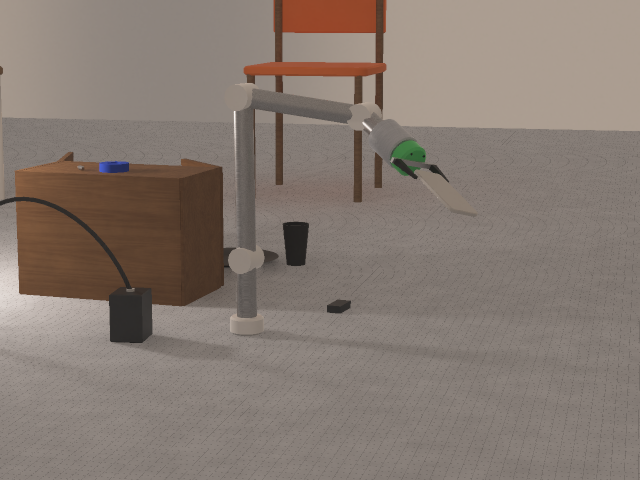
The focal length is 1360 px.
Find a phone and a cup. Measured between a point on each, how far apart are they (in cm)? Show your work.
Phone: at (445, 193), depth ≈ 255.1 cm
Cup: at (295, 242), depth ≈ 353.1 cm
Gap across the image ≈ 31.3 cm
Depth gap = 353.1 - 255.1 = 98.0 cm
Total distance = √(gap across the image² + depth gap²) = √(31.3² + 98.0²) = 102.9 cm
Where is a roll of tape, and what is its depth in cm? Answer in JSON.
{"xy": [114, 167], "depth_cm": 311.7}
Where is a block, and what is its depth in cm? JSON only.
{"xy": [338, 306], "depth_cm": 300.0}
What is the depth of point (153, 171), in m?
3.15
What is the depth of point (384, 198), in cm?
478.4
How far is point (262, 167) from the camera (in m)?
5.69
